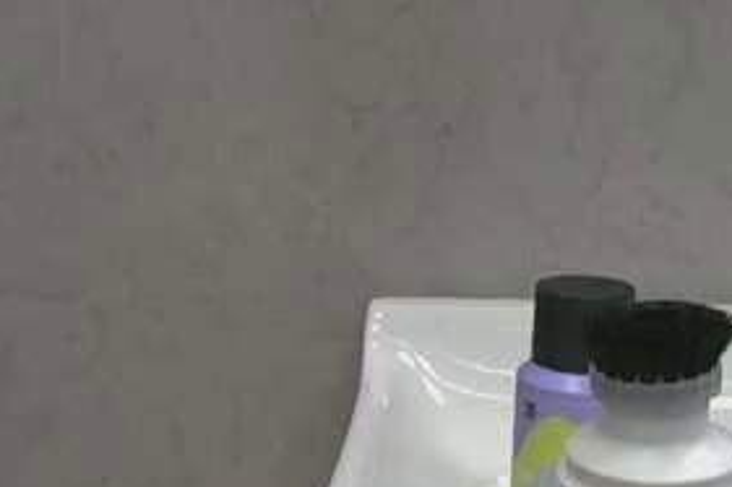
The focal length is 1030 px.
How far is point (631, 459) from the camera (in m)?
0.205
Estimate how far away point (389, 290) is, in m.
0.540
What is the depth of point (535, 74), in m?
0.507
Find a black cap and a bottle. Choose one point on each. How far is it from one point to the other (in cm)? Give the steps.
Black cap: pixel (660, 339), depth ≈ 20.7 cm
Bottle: pixel (655, 483), depth ≈ 20.4 cm
Gap across the image ≈ 2.9 cm
Depth gap = 20.7 - 20.4 = 0.3 cm
Distance = √(gap across the image² + depth gap²) = √(2.9² + 0.3²) = 2.9 cm
